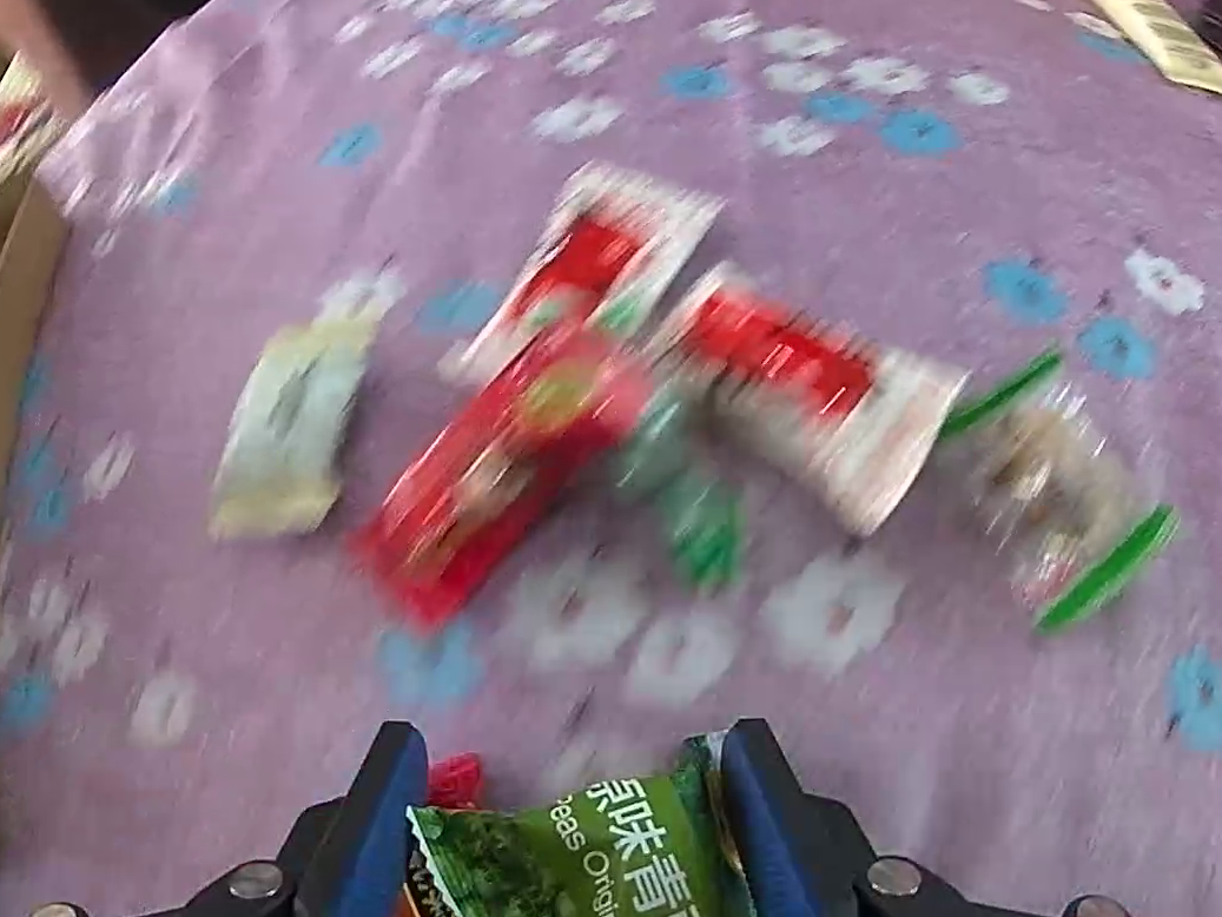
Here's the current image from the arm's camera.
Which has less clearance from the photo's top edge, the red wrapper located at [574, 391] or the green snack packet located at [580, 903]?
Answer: the red wrapper
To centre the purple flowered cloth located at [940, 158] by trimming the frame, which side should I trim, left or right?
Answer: left
